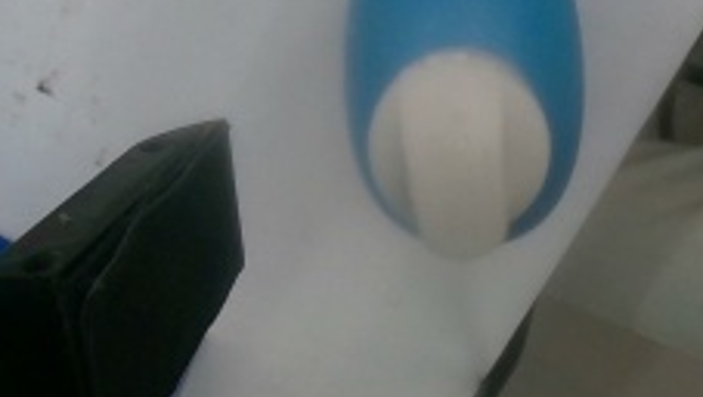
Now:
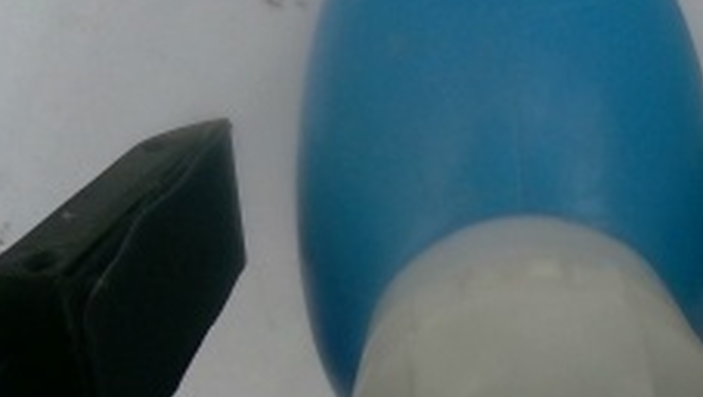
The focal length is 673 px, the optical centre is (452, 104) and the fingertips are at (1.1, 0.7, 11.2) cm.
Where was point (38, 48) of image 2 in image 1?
[138, 10]
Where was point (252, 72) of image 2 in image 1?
[300, 33]
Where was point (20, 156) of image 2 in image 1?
[118, 96]
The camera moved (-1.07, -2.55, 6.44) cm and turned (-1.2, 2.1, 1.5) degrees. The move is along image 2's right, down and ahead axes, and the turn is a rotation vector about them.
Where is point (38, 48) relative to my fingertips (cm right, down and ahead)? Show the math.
In image 1: (138, 10)
Lens distortion: small
Without the rotation = (138, 10) rotated by (1.2, -2.1, -1.5) degrees = (104, 3)
Disparity in x = 104 - 38 = 66 px
Pixels from centre = 104 - 452 = -348 px
Depth = (focal length * move right - pixels from centre * move ahead) / disparity = (673 * (-1.07) - (-348) * 6.44) / 66 = (-720.11 - (-2241.12)) / 66 = 1521.01 / 66 = 23.0 cm
Right of the camera ~ -14.3 cm
Down from the camera ~ -1.9 cm
Offset = (right, down, depth) - fingertips = (-14.3, -1.9, 23.0) - (1.1, 0.7, 11.2) = (-15.4, -2.6, 11.8) cm
Between the fingers? no
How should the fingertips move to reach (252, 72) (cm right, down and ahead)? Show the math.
In image 1: (300, 33)
Lens distortion: small
Without the rotation = (300, 33) rotated by (1.2, -2.1, -1.5) degrees = (271, 22)
Disparity in y = 22 - 72 = -50 px
Pixels from centre = 22 - 104 = -82 px
Depth = (focal length * move down - pixels from centre * move ahead) / disparity = (673 * (-2.55) - (-82) * 6.44) / (-50) = (-1716.15 - (-528.08)) / (-50) = -1188.07 / (-50) = 23.8 cm
Right of the camera = (x - centre x) * depth / focal length = (252 - 452) * 23.8 / 673 = -7.1 cm
Down from the camera = (y - centre y) * depth / focal length = (72 - 104) * 23.8 / 673 = -1.1 cm
Offset = (right, down, depth) - fingertips = (-7.1, -1.1, 23.8) - (1.1, 0.7, 11.2) = (-8.2, -1.8, 12.6) cm
Between the fingers? no
